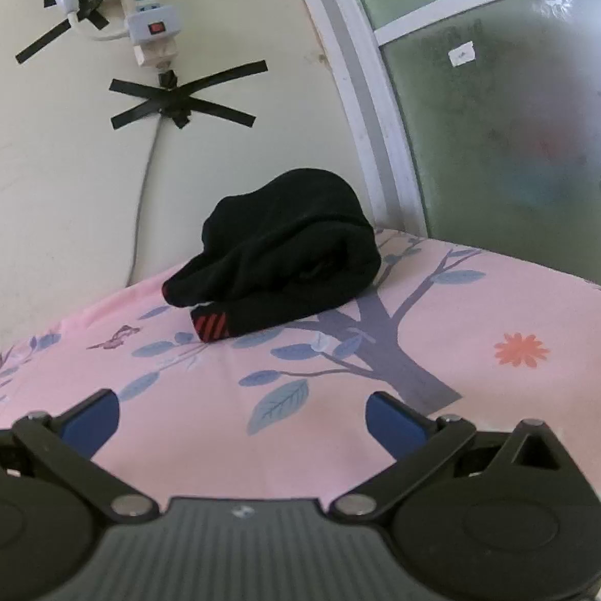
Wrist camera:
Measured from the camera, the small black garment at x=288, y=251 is two hundred eighty-nine millimetres away.
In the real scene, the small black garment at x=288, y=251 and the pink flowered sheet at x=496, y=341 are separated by one hundred sixty-four millimetres, point to point.
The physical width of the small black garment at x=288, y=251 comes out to one hundred ninety-one millimetres.
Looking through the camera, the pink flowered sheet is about one hundred eighty-eight millimetres away.
